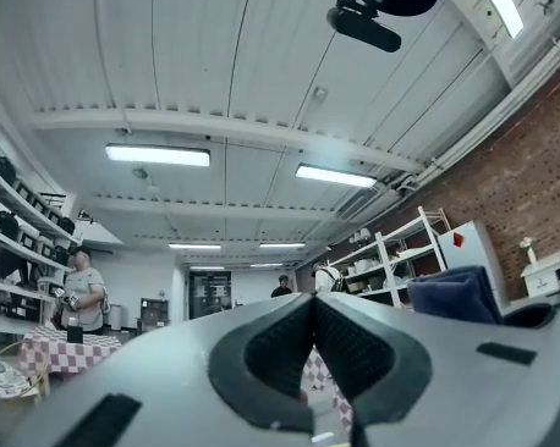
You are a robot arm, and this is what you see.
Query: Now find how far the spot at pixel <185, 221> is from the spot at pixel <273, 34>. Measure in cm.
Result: Approx. 388 centimetres.
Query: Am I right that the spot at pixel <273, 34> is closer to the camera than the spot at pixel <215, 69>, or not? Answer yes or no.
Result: Yes.
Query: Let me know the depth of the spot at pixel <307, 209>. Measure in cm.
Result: Approx. 398 centimetres.
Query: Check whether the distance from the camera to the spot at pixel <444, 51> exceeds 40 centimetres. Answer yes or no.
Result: Yes.
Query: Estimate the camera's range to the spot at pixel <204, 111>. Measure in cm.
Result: Approx. 171 centimetres.
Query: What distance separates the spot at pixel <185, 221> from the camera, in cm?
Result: Approx. 402 centimetres.
